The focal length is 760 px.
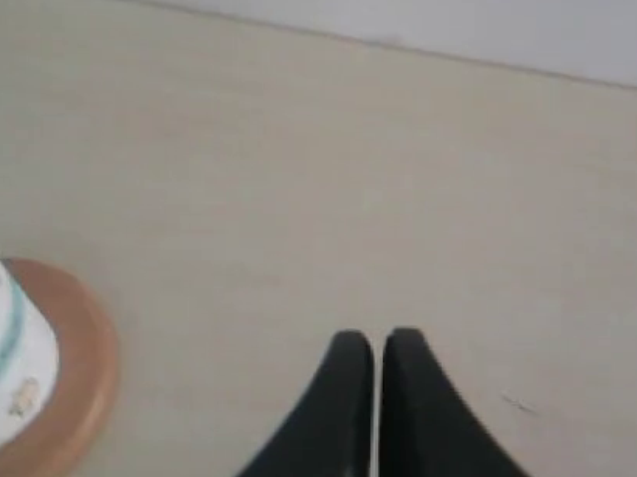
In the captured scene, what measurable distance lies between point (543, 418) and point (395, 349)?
1.104 feet

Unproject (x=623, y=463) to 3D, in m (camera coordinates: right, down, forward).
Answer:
(0.163, 0.120, 0.407)

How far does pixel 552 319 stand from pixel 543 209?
0.073 meters

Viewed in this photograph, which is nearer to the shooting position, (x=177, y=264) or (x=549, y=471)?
(x=549, y=471)

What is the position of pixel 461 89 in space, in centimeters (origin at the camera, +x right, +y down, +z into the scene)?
(9.8, -10.3, 51.5)

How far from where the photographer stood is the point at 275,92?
20.15 inches

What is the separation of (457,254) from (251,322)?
0.128 meters

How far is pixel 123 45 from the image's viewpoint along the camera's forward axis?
52.7 centimetres

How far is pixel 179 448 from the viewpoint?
0.409 m

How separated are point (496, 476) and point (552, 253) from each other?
40.2 cm

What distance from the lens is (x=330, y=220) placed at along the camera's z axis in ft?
1.536

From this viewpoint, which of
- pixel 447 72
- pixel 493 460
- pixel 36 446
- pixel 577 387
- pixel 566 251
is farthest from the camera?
pixel 447 72

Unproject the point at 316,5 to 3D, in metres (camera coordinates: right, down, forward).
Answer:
(-0.001, -0.157, 0.506)

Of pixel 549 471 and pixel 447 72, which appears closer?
pixel 549 471

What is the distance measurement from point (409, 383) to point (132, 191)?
1.313ft

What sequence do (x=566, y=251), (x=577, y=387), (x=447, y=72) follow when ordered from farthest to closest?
(x=447, y=72)
(x=566, y=251)
(x=577, y=387)

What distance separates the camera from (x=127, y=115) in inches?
19.73

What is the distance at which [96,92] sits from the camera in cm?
50.9

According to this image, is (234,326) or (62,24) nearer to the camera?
(234,326)

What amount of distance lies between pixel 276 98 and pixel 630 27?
23.3 cm

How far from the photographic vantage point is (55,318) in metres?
0.416

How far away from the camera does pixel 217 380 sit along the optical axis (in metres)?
0.425

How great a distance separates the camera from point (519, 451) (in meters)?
0.410
